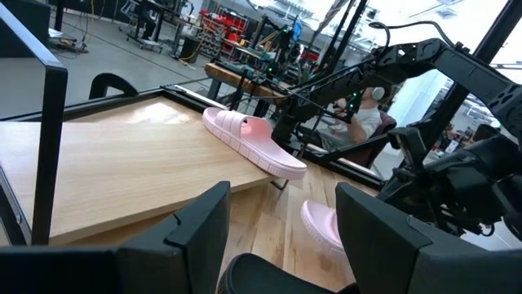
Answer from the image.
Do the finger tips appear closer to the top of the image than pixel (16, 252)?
yes
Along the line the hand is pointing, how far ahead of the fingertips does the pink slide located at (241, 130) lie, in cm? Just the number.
37.6
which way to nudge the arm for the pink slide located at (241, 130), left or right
left
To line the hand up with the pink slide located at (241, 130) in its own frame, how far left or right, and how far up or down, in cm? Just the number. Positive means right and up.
[-5.0, -7.9]
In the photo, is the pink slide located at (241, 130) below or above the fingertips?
above
